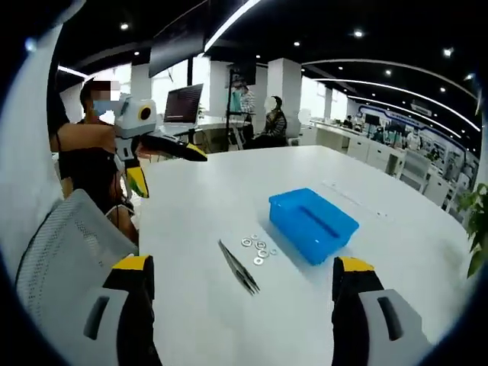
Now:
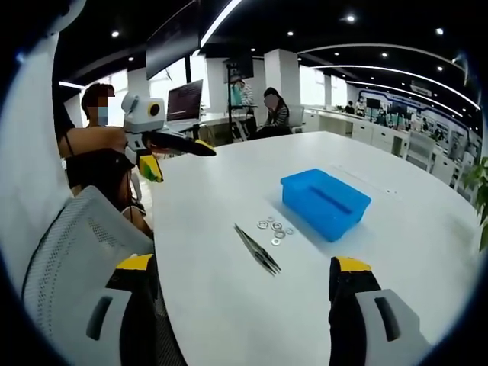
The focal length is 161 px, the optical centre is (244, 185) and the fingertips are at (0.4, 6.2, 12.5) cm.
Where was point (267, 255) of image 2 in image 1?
[248, 275]
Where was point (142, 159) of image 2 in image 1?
[129, 172]
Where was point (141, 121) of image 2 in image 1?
[131, 126]
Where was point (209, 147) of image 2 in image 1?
[201, 153]
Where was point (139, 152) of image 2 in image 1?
[126, 162]
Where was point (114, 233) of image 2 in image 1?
[101, 238]
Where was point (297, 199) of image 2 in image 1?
[284, 219]
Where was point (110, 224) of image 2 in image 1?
[97, 229]
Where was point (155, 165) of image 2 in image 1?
[141, 180]
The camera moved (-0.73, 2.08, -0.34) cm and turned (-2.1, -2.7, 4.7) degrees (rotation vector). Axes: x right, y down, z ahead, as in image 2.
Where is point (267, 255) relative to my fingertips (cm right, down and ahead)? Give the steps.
Match in image 1: (248, 275)
Lens distortion: too large to triangulate
Depth ≈ 22.9 cm
Right of the camera ≈ 3.5 cm
Down from the camera ≈ 10.7 cm
From the fingertips = (right, down, depth) − fingertips = (3.5, 10.7, 22.9) − (0.4, 6.2, 12.5) = (3.1, 4.5, 10.4) cm
If I closed now, would that point be between the fingertips? no
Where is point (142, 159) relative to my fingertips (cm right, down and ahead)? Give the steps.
Match in image 1: (129, 172)
Lens distortion: too large to triangulate
Depth ≈ 18.7 cm
Right of the camera ≈ -14.1 cm
Down from the camera ≈ -3.6 cm
From the fingertips = (right, down, depth) − fingertips = (-14.1, -3.6, 18.7) − (0.4, 6.2, 12.5) = (-14.5, -9.8, 6.2) cm
If I closed now, would that point be between the fingertips? no
